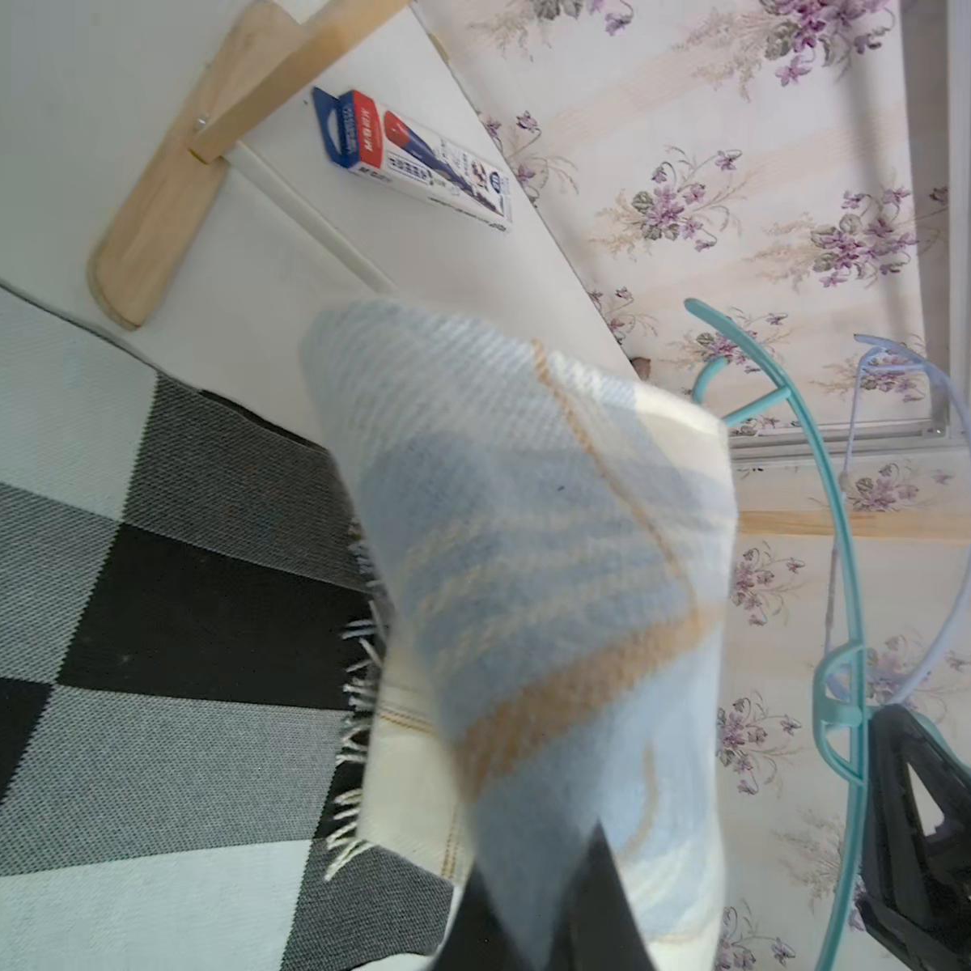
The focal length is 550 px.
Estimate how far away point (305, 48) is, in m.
0.237
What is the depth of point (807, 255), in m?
0.614
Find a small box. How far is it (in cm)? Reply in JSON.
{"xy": [385, 146], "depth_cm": 40.7}
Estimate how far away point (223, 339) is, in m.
0.321
